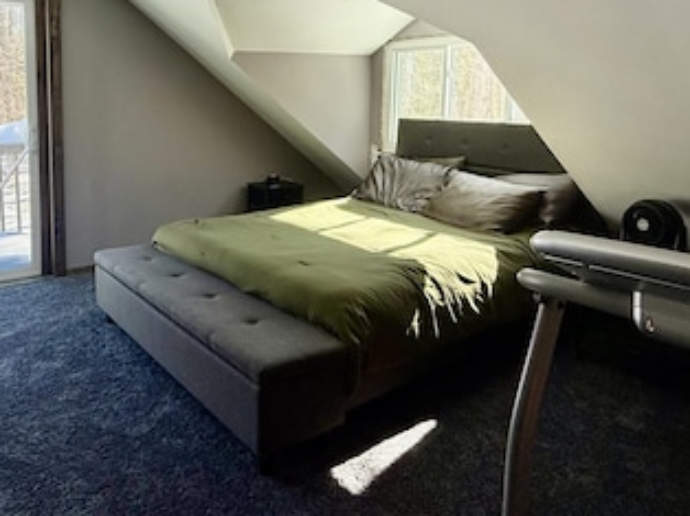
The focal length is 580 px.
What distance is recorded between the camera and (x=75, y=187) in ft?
12.8

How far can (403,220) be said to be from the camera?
373cm

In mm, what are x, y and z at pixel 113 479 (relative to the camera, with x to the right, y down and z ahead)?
(-820, 757, 2064)

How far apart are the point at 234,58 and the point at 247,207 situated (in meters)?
1.59

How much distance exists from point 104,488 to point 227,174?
3.14 meters

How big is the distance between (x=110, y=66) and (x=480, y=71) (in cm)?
264

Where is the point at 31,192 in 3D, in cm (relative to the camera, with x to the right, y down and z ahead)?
(-222, -46, 379)

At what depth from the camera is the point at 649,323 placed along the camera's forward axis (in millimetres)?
1161

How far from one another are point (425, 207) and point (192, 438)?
7.16 feet

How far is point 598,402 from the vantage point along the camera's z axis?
2.97 m

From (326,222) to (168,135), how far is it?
1.60 metres

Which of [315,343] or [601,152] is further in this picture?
[601,152]

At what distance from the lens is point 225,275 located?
9.15 ft

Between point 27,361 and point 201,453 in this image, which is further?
point 27,361

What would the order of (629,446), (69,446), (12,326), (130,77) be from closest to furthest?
(69,446)
(629,446)
(12,326)
(130,77)

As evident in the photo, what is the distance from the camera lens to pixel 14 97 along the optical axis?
357 cm

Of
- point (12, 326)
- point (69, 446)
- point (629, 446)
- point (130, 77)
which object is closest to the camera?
point (69, 446)

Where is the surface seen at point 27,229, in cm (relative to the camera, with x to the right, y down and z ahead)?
(-235, -21, 399)

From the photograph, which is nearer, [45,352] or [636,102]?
[636,102]

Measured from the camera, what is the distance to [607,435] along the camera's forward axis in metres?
2.70

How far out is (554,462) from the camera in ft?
8.14

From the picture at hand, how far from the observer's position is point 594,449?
2.60 m

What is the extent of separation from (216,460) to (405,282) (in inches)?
40.8
